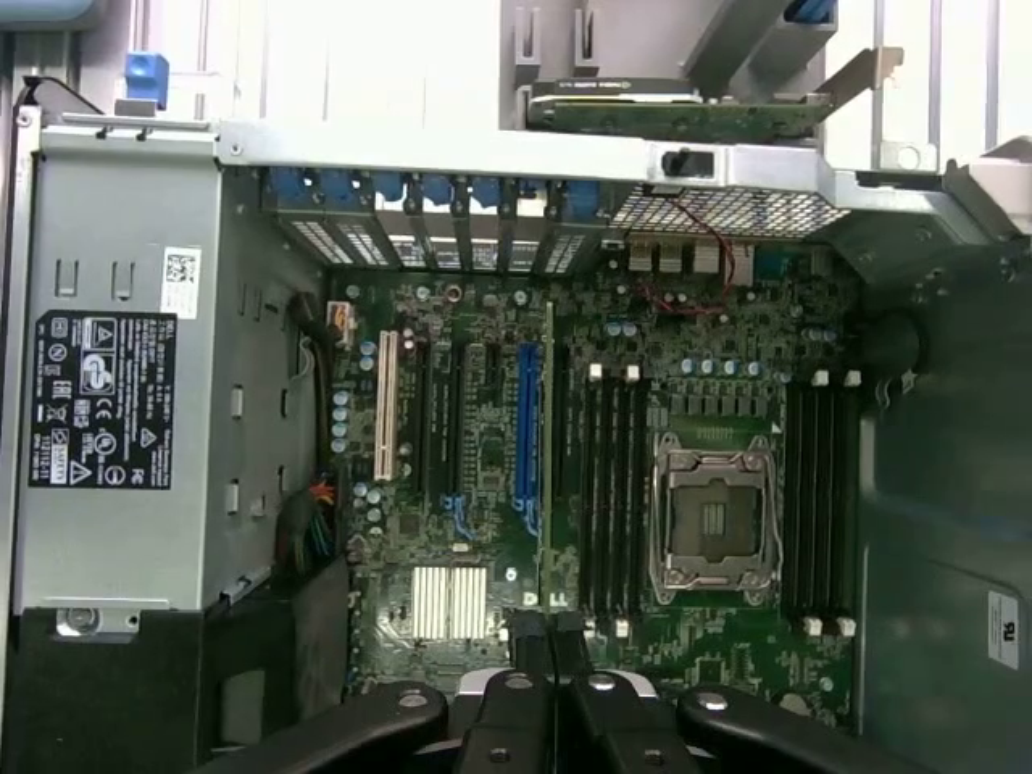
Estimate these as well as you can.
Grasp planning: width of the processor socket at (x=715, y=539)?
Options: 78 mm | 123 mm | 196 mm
78 mm
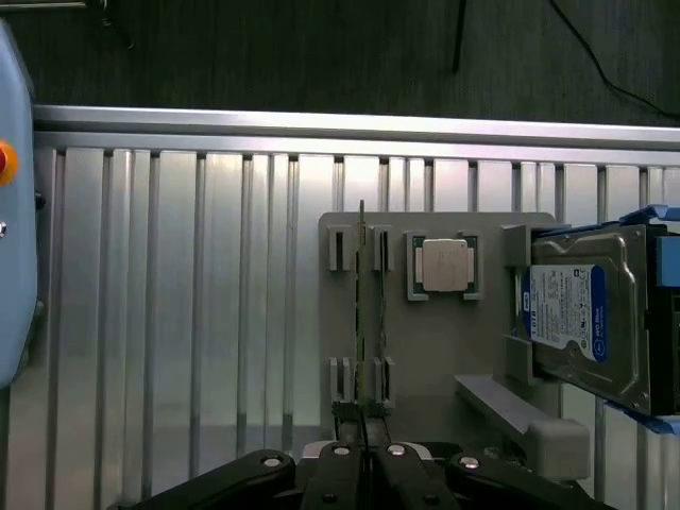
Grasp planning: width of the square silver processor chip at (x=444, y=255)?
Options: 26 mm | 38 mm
38 mm
